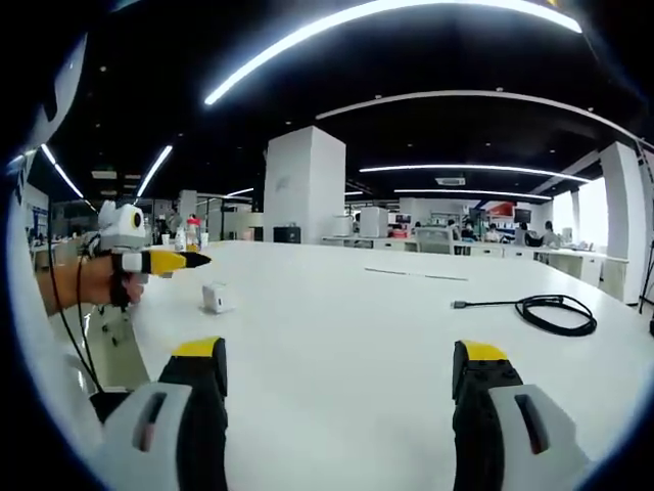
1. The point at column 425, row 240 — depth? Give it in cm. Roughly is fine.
About 219 cm
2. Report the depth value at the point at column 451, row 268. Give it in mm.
About 638 mm
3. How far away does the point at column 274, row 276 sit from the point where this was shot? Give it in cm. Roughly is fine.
About 52 cm
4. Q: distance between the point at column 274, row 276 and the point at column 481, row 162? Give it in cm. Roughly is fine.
About 525 cm
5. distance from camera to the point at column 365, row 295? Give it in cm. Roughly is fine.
About 39 cm
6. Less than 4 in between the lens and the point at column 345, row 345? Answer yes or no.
No
